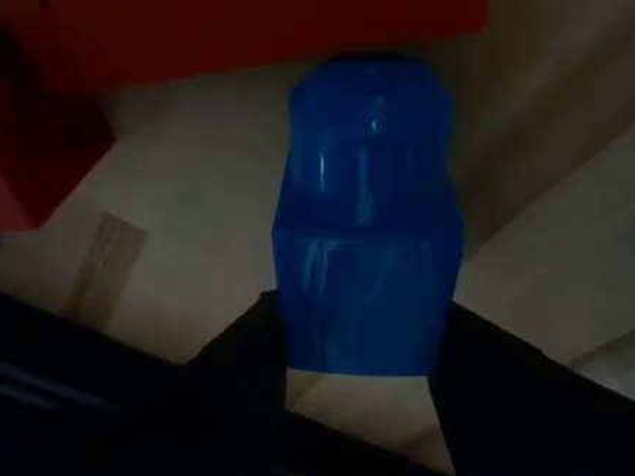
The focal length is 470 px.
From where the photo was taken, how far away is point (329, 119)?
72mm

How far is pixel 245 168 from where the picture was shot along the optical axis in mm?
106

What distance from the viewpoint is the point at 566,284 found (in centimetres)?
11.8

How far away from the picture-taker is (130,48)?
0.076 metres

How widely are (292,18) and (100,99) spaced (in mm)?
52

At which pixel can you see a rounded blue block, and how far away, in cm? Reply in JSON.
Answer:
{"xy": [366, 233], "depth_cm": 7.7}

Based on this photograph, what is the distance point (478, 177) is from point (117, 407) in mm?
128

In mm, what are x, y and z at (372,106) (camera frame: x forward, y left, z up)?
(70, -8, 20)

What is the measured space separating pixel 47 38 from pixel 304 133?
0.045m

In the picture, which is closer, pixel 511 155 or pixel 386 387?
pixel 511 155

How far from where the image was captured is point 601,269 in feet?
0.371

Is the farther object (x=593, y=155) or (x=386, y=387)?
(x=386, y=387)

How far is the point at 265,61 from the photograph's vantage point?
0.243 ft

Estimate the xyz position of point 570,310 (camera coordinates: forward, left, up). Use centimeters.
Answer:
(12.3, -6.7, -1.9)

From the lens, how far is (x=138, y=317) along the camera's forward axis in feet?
0.482

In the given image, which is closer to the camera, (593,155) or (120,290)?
(593,155)

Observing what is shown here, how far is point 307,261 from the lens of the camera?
8.0 cm

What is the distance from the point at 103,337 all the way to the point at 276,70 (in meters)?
0.112
